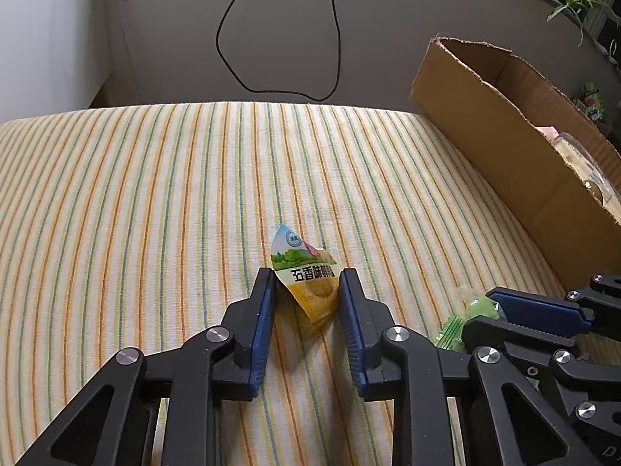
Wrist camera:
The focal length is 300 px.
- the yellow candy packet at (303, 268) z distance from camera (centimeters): 11
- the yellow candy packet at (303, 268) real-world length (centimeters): 4
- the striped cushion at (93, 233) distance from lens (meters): 0.12
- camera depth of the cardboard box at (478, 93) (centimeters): 18
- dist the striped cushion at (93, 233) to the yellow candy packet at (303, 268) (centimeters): 10
